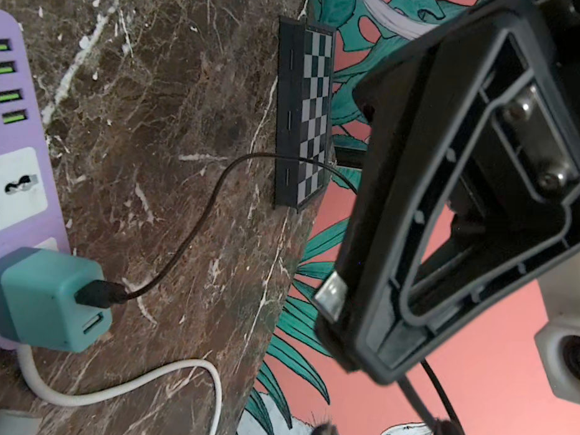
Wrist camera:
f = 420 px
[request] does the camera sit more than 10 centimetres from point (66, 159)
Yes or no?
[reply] Yes
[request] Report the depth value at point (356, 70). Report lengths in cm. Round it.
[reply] ~75 centimetres
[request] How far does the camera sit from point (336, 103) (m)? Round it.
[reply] ~0.83 metres
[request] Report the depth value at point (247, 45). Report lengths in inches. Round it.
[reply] ~19 inches
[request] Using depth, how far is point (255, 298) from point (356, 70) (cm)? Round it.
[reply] ~42 centimetres
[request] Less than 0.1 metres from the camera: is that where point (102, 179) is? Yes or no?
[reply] No
